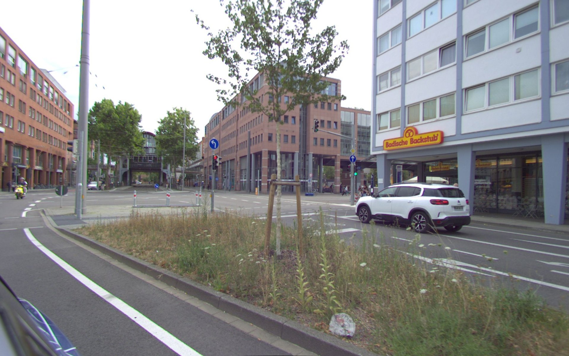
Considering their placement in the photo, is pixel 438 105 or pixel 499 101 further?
pixel 438 105

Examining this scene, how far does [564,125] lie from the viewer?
11.9 m

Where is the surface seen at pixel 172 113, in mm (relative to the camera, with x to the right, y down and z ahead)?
(-23545, -13558, 64985)

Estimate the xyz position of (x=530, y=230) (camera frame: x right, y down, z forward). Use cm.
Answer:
(992, 204, 1171)

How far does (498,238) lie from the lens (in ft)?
28.8

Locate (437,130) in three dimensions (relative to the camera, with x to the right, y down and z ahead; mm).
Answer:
(9010, -2547, 16896)

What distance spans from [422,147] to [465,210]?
1029 centimetres

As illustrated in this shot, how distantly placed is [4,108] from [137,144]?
1862 centimetres

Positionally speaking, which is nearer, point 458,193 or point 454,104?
point 458,193

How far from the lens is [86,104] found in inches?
578

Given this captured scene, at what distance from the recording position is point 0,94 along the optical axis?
41.5 m

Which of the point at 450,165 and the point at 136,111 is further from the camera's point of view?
the point at 136,111

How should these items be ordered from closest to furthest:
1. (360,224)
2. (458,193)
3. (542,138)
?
(458,193), (360,224), (542,138)

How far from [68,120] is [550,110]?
93.8m

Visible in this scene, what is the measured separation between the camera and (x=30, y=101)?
5161cm

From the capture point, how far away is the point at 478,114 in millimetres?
15062

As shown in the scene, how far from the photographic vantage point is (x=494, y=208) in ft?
29.8

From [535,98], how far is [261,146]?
38.3m

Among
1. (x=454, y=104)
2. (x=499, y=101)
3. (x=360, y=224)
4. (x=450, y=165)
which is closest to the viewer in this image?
(x=360, y=224)

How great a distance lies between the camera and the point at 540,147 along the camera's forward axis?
14.8 metres

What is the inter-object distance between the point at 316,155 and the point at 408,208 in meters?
43.8

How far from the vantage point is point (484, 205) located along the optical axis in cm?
884

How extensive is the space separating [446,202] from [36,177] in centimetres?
7193
